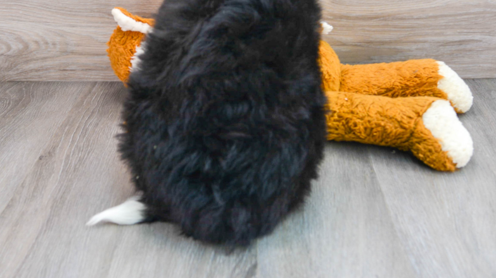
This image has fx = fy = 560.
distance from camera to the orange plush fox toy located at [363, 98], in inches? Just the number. 22.8
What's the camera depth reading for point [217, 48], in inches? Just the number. 17.8
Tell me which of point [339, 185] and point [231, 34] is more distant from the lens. point [339, 185]
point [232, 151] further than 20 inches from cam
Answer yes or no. No
